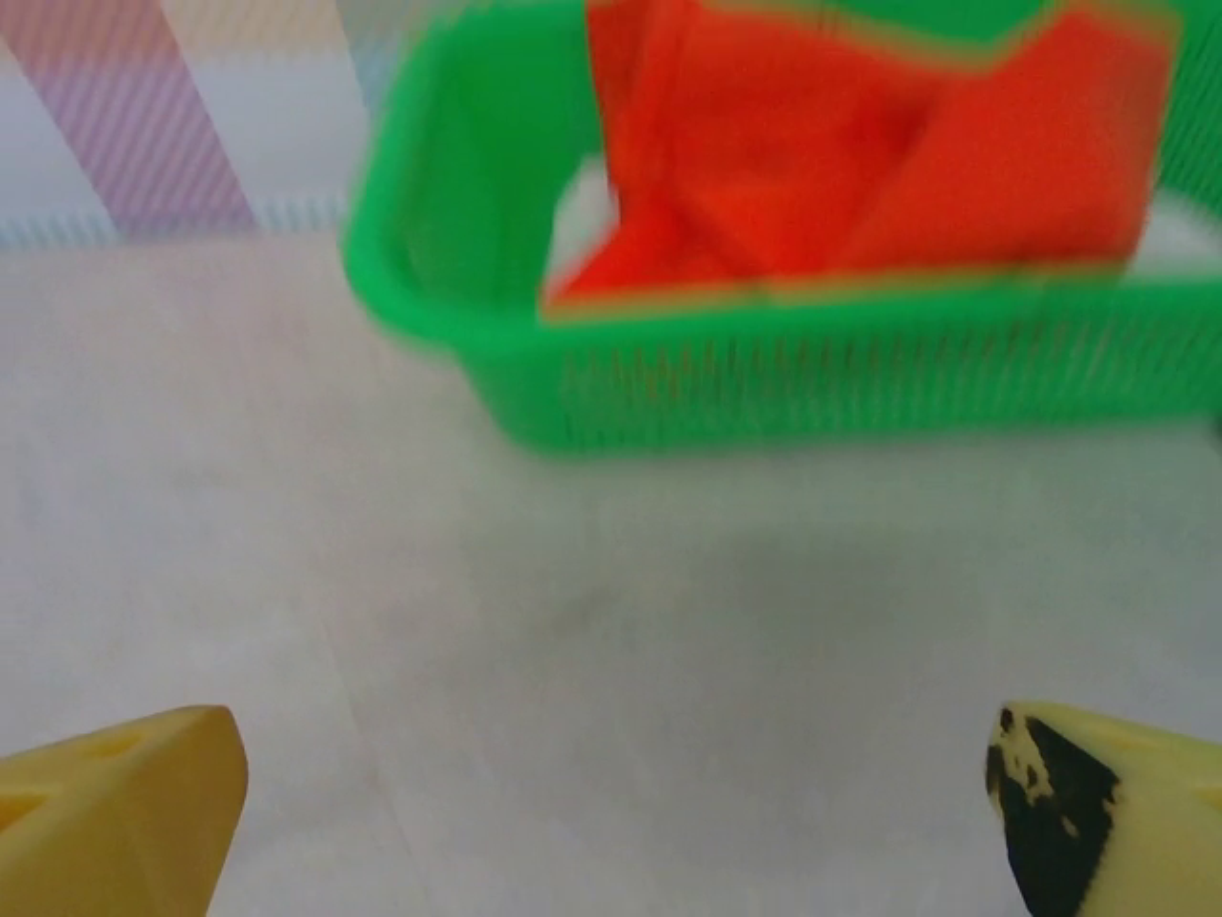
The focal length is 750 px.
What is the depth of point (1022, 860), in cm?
8.7
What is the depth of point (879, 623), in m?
0.249
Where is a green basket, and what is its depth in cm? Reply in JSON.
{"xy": [489, 125], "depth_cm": 36.7}
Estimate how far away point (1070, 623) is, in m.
0.245
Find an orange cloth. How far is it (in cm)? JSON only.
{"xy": [783, 148], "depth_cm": 26.9}
